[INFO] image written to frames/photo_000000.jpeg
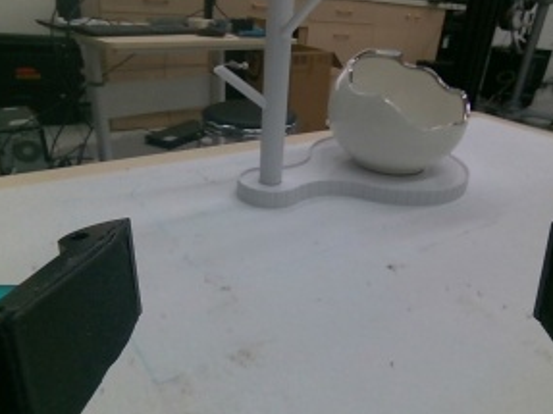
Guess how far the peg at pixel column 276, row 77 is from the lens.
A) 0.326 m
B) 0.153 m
A
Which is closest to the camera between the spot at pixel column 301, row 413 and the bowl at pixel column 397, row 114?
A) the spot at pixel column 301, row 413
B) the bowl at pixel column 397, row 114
A
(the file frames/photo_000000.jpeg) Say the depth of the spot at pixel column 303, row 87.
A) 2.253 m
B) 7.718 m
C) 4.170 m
A
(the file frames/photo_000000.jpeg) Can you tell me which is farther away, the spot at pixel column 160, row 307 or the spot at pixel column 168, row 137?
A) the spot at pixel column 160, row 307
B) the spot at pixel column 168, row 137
B
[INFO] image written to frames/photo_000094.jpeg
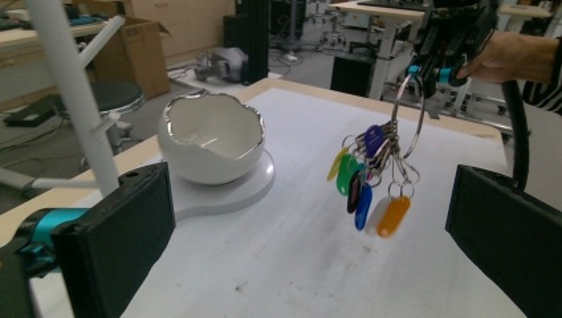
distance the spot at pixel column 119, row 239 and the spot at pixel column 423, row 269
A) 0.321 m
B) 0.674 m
A
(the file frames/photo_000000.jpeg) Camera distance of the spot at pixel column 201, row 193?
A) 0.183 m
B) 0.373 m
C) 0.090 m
B
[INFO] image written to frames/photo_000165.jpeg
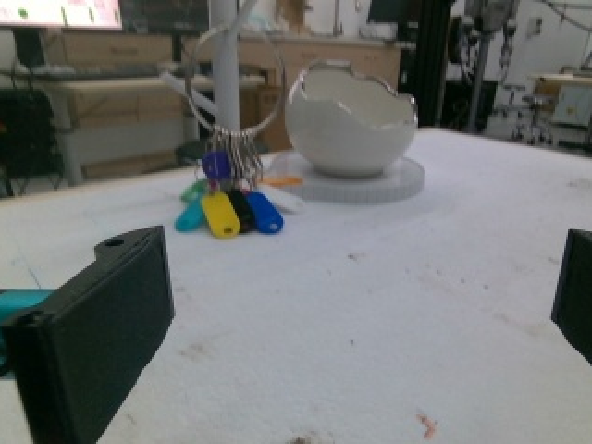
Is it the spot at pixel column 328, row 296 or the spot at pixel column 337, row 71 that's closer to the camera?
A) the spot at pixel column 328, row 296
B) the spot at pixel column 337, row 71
A
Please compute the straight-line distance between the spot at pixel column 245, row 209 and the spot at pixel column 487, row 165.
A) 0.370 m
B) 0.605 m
A
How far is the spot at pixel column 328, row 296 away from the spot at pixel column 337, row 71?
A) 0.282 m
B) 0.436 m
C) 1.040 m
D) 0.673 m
A
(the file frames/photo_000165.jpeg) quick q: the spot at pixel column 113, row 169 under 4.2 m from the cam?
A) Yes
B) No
A
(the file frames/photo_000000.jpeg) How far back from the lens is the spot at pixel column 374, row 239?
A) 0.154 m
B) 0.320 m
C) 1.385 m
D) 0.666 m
B
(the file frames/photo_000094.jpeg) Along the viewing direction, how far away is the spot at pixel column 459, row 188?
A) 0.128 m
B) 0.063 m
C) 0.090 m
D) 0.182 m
C
